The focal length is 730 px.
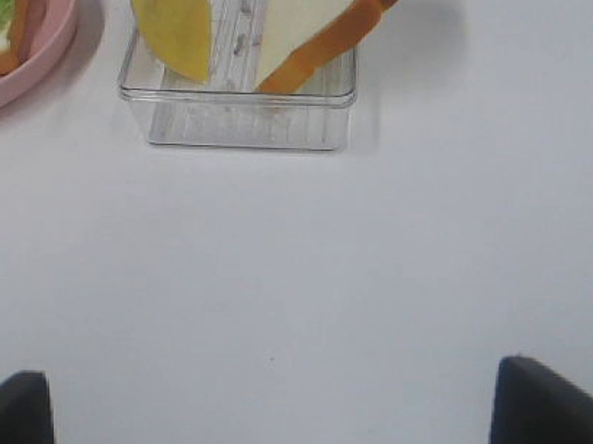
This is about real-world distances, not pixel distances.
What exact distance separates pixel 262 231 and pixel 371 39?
0.165 meters

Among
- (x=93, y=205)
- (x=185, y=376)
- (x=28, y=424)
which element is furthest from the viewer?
(x=93, y=205)

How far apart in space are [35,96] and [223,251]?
17.5cm

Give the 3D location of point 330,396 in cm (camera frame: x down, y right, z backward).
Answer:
(8.3, 1.6, -34.5)

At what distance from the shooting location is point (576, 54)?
469mm

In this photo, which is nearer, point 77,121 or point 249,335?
point 249,335

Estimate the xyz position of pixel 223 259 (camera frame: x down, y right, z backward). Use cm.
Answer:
(2.0, -4.0, -39.0)

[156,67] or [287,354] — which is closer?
[287,354]

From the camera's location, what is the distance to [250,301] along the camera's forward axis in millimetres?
375

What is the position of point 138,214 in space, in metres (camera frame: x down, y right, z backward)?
(-0.005, -0.089, -0.408)

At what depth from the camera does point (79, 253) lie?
0.394m

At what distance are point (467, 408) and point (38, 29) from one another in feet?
1.194

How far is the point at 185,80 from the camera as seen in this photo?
1.509 ft

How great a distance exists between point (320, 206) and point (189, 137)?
0.090 meters

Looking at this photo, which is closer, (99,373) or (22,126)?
(99,373)

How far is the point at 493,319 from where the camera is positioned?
1.200ft

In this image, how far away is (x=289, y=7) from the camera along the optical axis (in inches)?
17.56

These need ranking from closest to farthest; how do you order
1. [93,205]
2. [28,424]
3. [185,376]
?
[28,424] < [185,376] < [93,205]

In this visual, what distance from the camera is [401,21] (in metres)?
0.493

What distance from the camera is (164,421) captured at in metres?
0.339

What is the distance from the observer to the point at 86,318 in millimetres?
371

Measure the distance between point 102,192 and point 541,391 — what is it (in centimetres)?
34.8

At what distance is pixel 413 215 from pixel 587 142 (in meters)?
0.114
